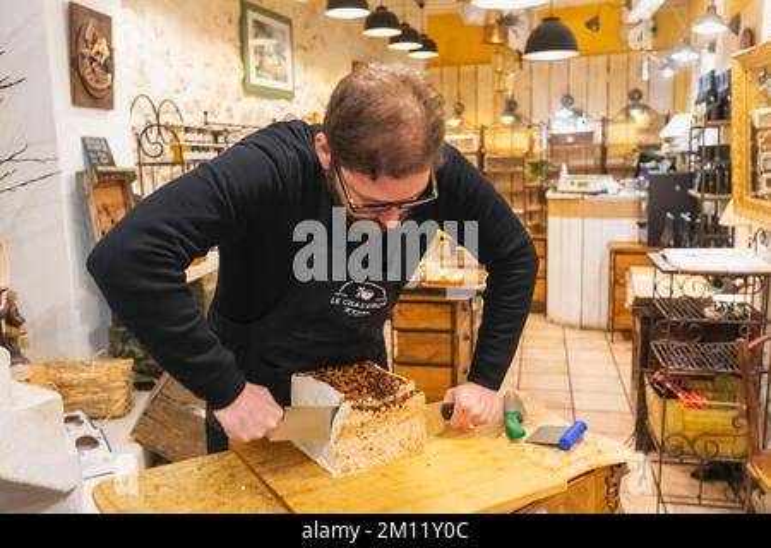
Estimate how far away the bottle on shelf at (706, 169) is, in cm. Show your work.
Opposite edges: (708, 145), (704, 192)
Actual span parallel to the image plane ≈ 31.3 cm
Span in pixels = √((708 − 704)² + (192 − 145)²) = 47 px
Focal length ≈ 700 px
Distance = focal length × actual span ÷ span in pixels = 700 × 31.3 ÷ 47 = 466.2 cm
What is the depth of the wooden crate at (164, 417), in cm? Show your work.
Opposite edges: (167, 373), (167, 462)
Actual span parallel to the image plane ≈ 32.0 cm
Span in pixels = 462 − 373 = 89 px
Distance = focal length × actual span ÷ span in pixels = 700 × 32.0 ÷ 89 = 251.7 cm
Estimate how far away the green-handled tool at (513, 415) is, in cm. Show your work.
Opposite edges: (510, 390), (516, 440)
Actual span parallel to the image plane ≈ 11.6 cm
Span in pixels = √((516 − 510)² + (440 − 390)²) = 50 px
Distance = focal length × actual span ÷ span in pixels = 700 × 11.6 ÷ 50 = 162.4 cm
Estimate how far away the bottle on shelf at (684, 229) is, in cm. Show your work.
Opposite edges: (685, 212), (685, 247)
Actual span parallel to the image plane ≈ 26.0 cm
Span in pixels = 247 − 212 = 35 px
Distance = focal length × actual span ÷ span in pixels = 700 × 26.0 ÷ 35 = 520.0 cm
